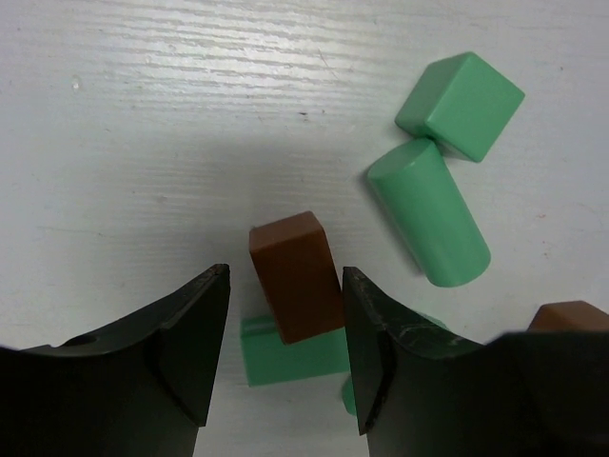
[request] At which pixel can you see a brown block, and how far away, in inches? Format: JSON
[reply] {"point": [293, 276], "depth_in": 6}
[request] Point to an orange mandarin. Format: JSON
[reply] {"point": null}
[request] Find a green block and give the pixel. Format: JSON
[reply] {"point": [286, 355]}
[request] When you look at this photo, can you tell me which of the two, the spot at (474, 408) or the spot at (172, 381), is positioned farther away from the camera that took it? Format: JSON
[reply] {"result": "spot at (172, 381)"}
